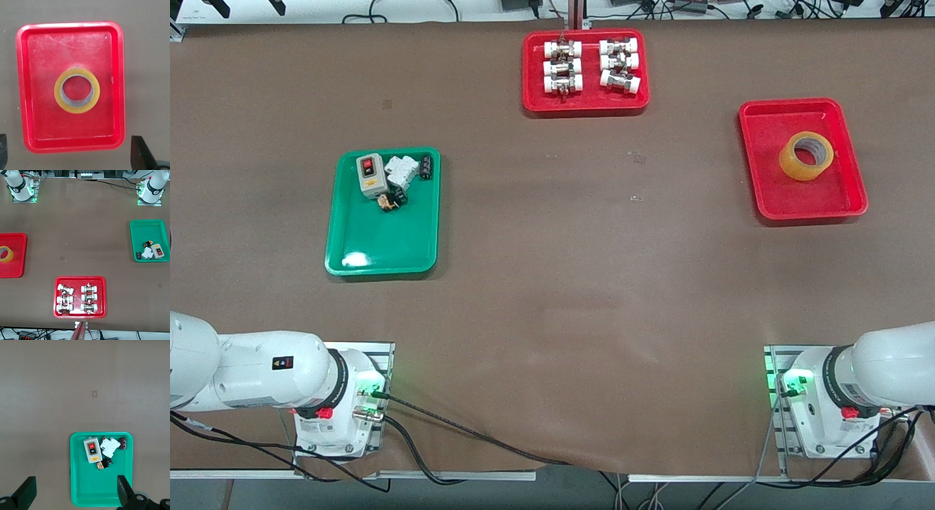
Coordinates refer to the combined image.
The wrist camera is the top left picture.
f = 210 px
Q: 5.6 inches wide hole, the tray at [40, 134] pass or not
Return a boolean.
A: false
